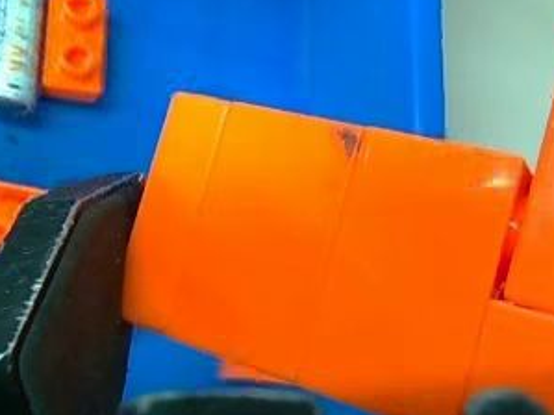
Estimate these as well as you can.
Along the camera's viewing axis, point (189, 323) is 8.7cm out.
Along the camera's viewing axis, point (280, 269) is 8.3cm out.
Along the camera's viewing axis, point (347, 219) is 8.1cm out.
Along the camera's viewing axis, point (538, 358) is 6.9cm out.
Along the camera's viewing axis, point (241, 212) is 8.7cm out.
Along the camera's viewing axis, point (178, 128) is 9.2cm out.
